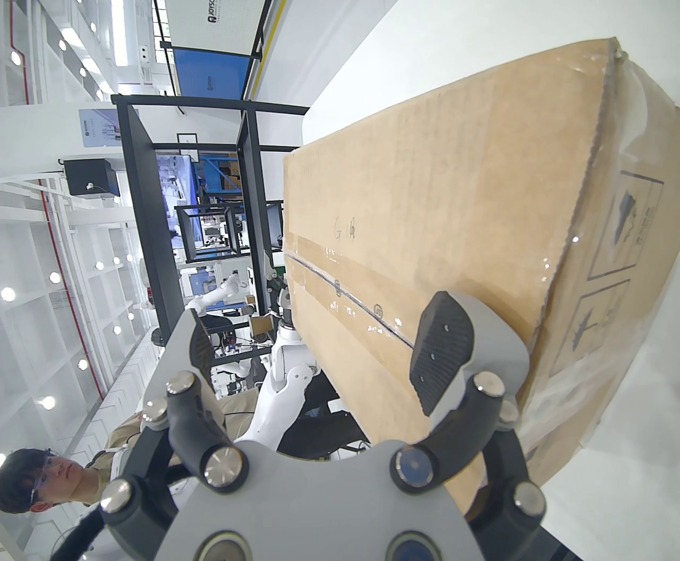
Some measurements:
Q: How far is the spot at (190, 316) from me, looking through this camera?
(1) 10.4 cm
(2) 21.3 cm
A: (1)
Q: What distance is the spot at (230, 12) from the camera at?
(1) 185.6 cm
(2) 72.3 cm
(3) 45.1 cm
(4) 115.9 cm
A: (1)
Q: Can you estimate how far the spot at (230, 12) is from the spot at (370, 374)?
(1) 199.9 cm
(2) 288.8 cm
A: (2)
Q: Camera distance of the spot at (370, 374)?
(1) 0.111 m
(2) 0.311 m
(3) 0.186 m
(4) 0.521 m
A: (3)
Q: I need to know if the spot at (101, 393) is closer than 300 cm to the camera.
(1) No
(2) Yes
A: (1)
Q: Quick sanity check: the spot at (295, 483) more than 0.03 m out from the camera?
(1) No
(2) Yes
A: (2)
